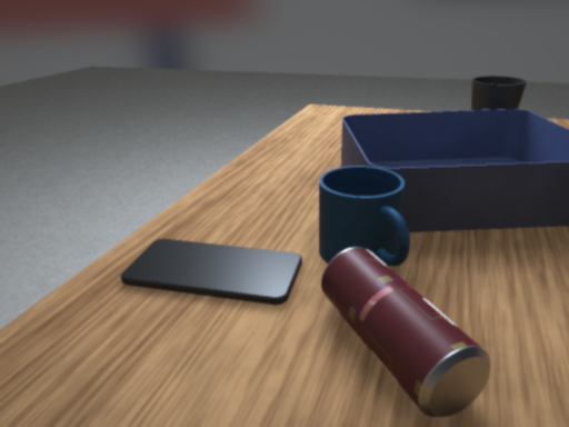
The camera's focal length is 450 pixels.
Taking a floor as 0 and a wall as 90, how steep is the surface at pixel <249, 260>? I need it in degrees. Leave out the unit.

0

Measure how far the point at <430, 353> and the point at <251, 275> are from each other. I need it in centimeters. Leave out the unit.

19.0

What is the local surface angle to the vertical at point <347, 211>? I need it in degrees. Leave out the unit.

0

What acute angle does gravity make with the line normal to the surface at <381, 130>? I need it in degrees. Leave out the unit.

90

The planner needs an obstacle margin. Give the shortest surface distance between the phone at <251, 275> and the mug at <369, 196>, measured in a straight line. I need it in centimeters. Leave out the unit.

2.1

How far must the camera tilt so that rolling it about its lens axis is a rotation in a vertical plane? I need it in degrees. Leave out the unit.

26

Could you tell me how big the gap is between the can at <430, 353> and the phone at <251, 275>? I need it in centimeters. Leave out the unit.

3.3

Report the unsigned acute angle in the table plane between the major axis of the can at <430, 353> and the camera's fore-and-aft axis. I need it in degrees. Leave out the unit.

22

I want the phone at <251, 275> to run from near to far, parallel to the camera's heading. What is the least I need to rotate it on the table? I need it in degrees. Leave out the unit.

75

